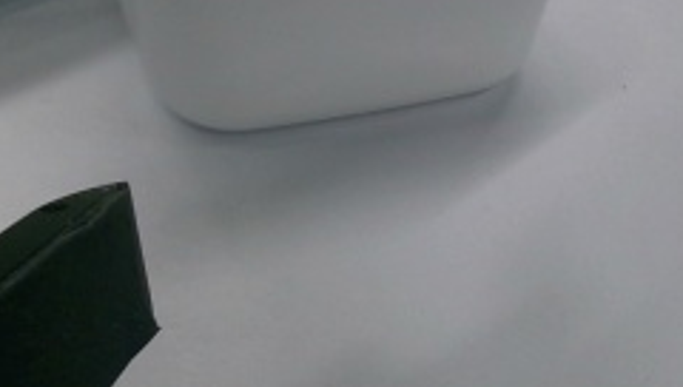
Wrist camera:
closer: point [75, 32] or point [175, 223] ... Point [175, 223]
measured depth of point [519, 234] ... 16.0 cm
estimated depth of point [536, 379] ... 13.5 cm
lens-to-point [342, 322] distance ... 14.5 cm
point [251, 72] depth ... 16.1 cm
